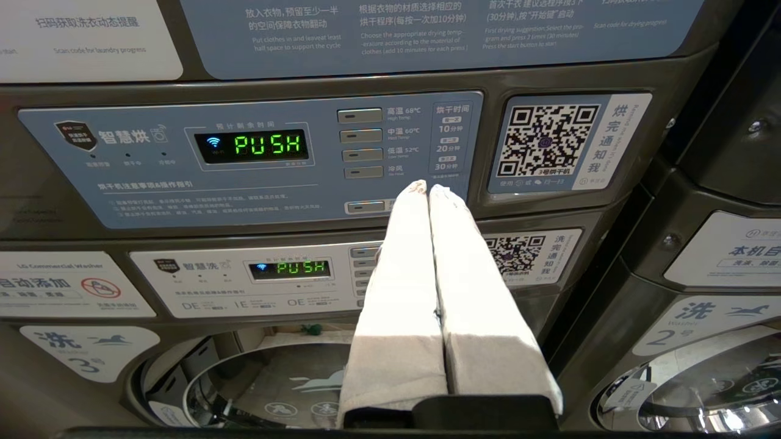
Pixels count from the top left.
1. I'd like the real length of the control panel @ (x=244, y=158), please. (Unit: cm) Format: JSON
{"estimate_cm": 28.0}
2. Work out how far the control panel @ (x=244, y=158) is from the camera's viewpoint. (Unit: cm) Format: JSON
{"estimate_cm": 26.9}
